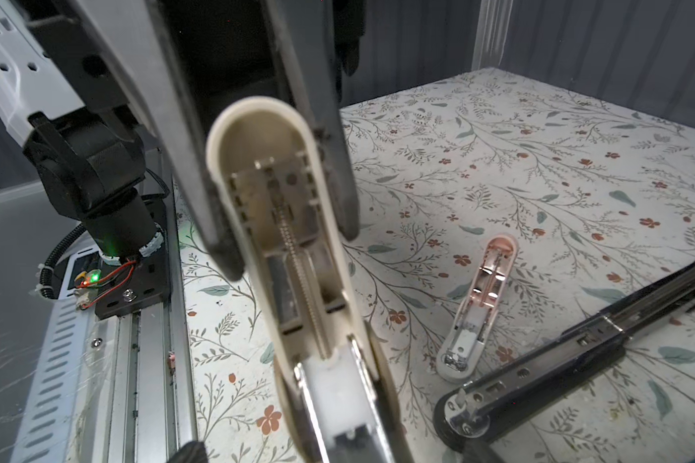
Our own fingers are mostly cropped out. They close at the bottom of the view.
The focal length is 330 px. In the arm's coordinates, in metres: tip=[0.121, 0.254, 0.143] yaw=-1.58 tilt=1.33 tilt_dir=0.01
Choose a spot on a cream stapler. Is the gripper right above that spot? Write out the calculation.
Cream stapler: pixel (284, 267)
Going straight down, the gripper lands at: (331, 459)
Error right in the picture ≈ -0.007 m
Error up in the picture ≈ 0.021 m
Picture right, in the arm's axes = (cos(yaw), sin(yaw)) = (cos(-1.58), sin(-1.58)) = (-0.009, -1.000)
Picture up, in the arm's axes = (-sin(yaw), cos(yaw)) = (1.000, -0.009)
Move = error right × picture right + error up × picture up = -0.007 × (-0.009, -1.000) + 0.021 × (1.000, -0.009) = (0.021, 0.007) m
New position = tip + move = (0.121, 0.254) + (0.021, 0.007) = (0.142, 0.261) m
Length of the move = √(0.021² + 0.007²) = 0.022 m
Lined up (within 0.02 m)? 0.022 ≥ 0.02, so no
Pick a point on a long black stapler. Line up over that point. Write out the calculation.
Long black stapler: pixel (599, 340)
Going straight down, the gripper lands at: (331, 459)
Error right in the picture ≈ 0.176 m
Error up in the picture ≈ 0.104 m
Picture right, in the arm's axes = (cos(yaw), sin(yaw)) = (cos(-1.58), sin(-1.58)) = (-0.009, -1.000)
Picture up, in the arm's axes = (-sin(yaw), cos(yaw)) = (1.000, -0.009)
Move = error right × picture right + error up × picture up = 0.176 × (-0.009, -1.000) + 0.104 × (1.000, -0.009) = (0.102, -0.177) m
New position = tip + move = (0.121, 0.254) + (0.102, -0.177) = (0.223, 0.077) m
Length of the move = √(0.102² + (-0.177)²) = 0.204 m
Lined up before the move (within 0.02 m)? 0.204 ≥ 0.02, so no
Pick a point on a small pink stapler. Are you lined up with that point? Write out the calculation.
Small pink stapler: pixel (477, 309)
Going straight down, the gripper lands at: (331, 459)
Error right in the picture ≈ 0.107 m
Error up in the picture ≈ 0.141 m
Picture right, in the arm's axes = (cos(yaw), sin(yaw)) = (cos(-1.58), sin(-1.58)) = (-0.009, -1.000)
Picture up, in the arm's axes = (-sin(yaw), cos(yaw)) = (1.000, -0.009)
Move = error right × picture right + error up × picture up = 0.107 × (-0.009, -1.000) + 0.141 × (1.000, -0.009) = (0.140, -0.108) m
New position = tip + move = (0.121, 0.254) + (0.140, -0.108) = (0.261, 0.146) m
Length of the move = √(0.140² + (-0.108)²) = 0.177 m
Lined up (within 0.02 m)? 0.177 ≥ 0.02, so no
